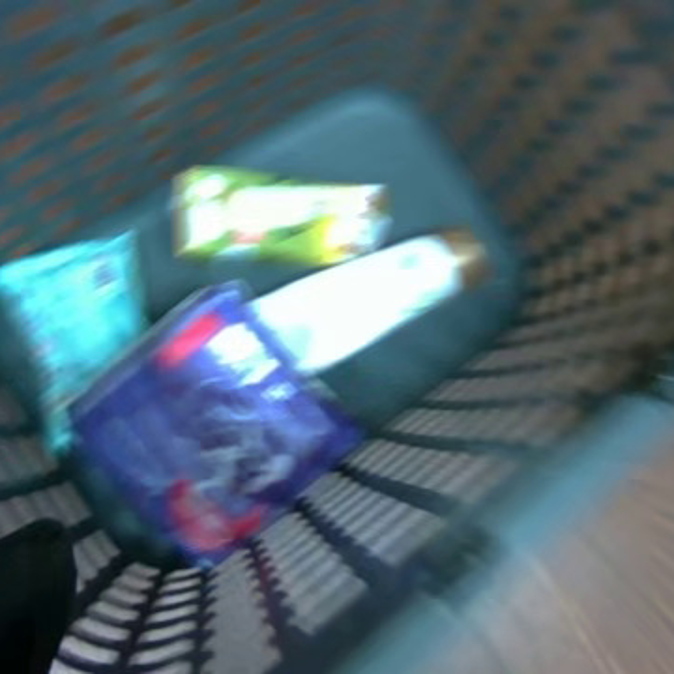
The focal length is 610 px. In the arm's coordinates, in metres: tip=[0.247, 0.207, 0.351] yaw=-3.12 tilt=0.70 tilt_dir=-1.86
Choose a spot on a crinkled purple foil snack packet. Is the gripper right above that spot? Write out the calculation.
Crinkled purple foil snack packet: pixel (212, 431)
Spot straight below the gripper: (264, 489)
Error right in the image ~ -0.031 m
Error up in the image ~ 0.032 m
Image right, in the arm's axes = (cos(yaw), sin(yaw)) = (cos(-3.12), sin(-3.12)) = (-1.000, -0.022)
Image up, in the arm's axes = (-sin(yaw), cos(yaw)) = (0.022, -1.000)
Move = error right * image right + error up * image up = -0.031 * (-1.000, -0.022) + 0.032 * (0.022, -1.000) = (0.032, -0.031) m
Goal = tip + move = (0.247, 0.207) + (0.032, -0.031) = (0.279, 0.176) m
Distance to move = sqrt(0.032**2 + (-0.031)**2) = 0.045 m
Lined up (within 0.02 m)? 0.045 >= 0.02, so no
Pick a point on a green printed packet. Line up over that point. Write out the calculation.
Green printed packet: pixel (249, 214)
Spot straight below the gripper: (264, 489)
Error right in the image ~ -0.016 m
Error up in the image ~ 0.176 m
Image right, in the arm's axes = (cos(yaw), sin(yaw)) = (cos(-3.12), sin(-3.12)) = (-1.000, -0.022)
Image up, in the arm's axes = (-sin(yaw), cos(yaw)) = (0.022, -1.000)
Move = error right * image right + error up * image up = -0.016 * (-1.000, -0.022) + 0.176 * (0.022, -1.000) = (0.020, -0.176) m
Goal = tip + move = (0.247, 0.207) + (0.020, -0.176) = (0.267, 0.031) m
Distance to move = sqrt(0.020**2 + (-0.176)**2) = 0.177 m
Lined up already (within 0.02 m)? 0.177 >= 0.02, so no
